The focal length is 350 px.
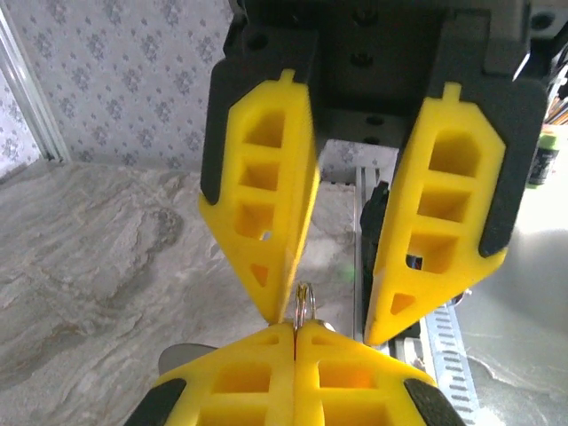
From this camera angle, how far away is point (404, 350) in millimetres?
410

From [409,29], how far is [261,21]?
40 millimetres

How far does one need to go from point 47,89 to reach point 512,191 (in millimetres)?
946

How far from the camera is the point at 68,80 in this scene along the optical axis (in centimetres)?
74.7

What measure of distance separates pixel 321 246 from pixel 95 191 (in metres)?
0.459

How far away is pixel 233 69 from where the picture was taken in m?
0.091

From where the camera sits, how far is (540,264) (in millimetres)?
520

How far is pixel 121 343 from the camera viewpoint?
41.4 cm

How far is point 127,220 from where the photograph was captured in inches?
23.84

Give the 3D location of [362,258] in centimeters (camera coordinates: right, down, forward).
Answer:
(10.9, 6.6, 51.4)

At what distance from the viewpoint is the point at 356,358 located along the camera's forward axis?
0.235ft

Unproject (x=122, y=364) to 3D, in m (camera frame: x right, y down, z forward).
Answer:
(-0.188, 0.172, 0.393)

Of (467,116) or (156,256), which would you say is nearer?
(467,116)

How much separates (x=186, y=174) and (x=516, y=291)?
0.617 metres

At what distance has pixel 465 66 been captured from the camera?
0.261 ft

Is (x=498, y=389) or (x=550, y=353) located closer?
(x=498, y=389)
